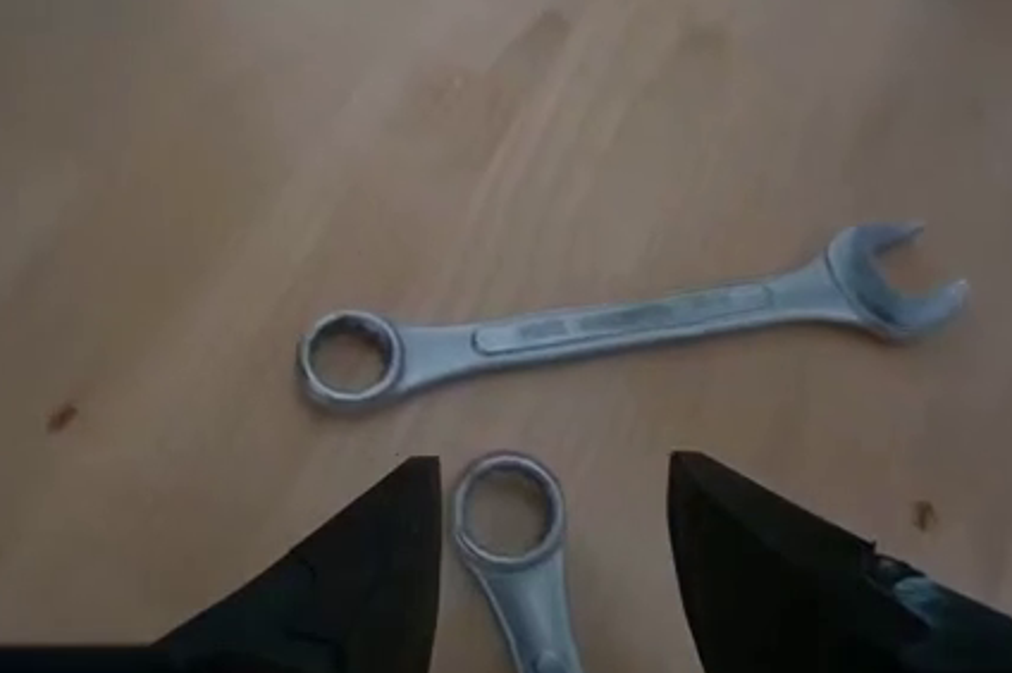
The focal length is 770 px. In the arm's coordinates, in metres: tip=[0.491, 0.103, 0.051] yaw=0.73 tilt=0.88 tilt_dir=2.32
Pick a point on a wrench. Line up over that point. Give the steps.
Wrench: pixel (838, 292)
Going straight down, the gripper lands at: (539, 566)
Error right in the image ≈ 0.067 m
Error up in the image ≈ 0.058 m
Image right, in the arm's axes = (cos(yaw), sin(yaw)) = (cos(0.73), sin(0.73)) = (0.745, 0.667)
Image up, in the arm's axes = (-sin(yaw), cos(yaw)) = (-0.667, 0.745)
Move = error right × image right + error up × image up = 0.067 × (0.745, 0.667) + 0.058 × (-0.667, 0.745) = (0.011, 0.088) m
Goal = tip + move = (0.491, 0.103) + (0.011, 0.088) = (0.502, 0.191) m
Distance to move = √(0.011² + 0.088²) = 0.089 m
Lined up already (within 0.02 m)? 0.089 ≥ 0.02, so no
